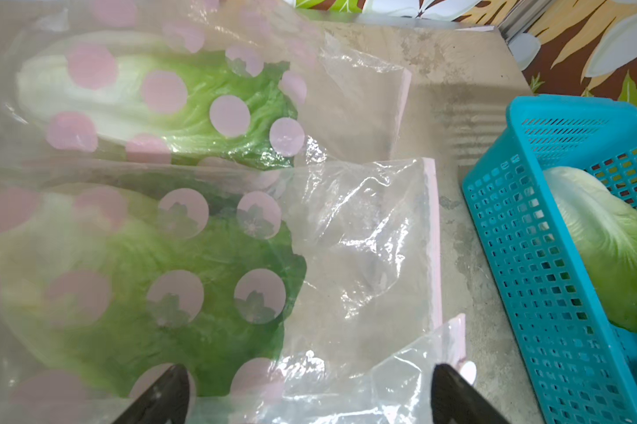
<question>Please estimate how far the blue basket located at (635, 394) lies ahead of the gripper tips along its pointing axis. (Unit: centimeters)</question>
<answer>7.2 cm</answer>
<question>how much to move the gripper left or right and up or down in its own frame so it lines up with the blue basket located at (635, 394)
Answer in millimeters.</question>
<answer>Right: 232 mm / down: 116 mm</answer>
